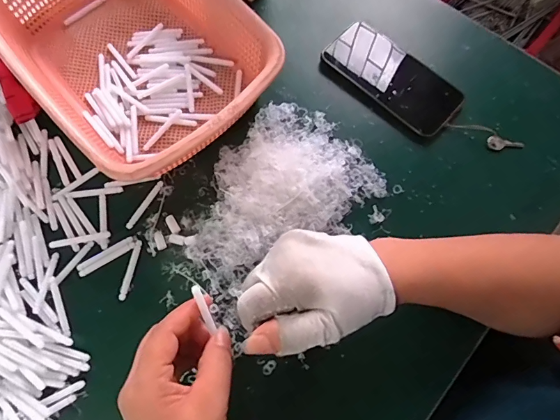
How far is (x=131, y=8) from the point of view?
18.89 inches

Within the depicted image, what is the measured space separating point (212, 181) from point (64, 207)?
0.155 meters

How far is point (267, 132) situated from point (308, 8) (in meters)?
0.186

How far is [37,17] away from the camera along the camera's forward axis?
1.475 feet

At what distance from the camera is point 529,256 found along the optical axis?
330mm

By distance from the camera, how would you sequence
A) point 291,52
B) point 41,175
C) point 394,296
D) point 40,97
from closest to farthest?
point 394,296
point 40,97
point 41,175
point 291,52

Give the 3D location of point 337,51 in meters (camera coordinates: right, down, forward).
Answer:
(0.068, -0.189, 0.470)

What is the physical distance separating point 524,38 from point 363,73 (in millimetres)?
989

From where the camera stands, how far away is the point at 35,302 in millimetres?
384

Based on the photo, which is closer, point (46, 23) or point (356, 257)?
point (356, 257)

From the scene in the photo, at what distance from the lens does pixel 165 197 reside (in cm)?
41.9

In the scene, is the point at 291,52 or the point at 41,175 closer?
the point at 41,175

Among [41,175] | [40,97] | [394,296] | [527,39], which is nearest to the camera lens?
[394,296]

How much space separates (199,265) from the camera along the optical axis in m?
0.399

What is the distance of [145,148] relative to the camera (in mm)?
428

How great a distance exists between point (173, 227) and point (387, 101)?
270 millimetres

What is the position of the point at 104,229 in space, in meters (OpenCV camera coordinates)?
(-0.179, 0.019, 0.409)

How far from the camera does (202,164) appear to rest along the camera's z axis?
432 mm

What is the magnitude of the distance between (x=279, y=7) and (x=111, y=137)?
0.262 metres

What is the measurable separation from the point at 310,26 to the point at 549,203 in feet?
1.089

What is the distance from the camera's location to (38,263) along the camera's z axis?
395mm

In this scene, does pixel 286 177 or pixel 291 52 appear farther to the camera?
pixel 291 52

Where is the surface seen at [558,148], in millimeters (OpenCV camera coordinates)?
(299, -67, 434)
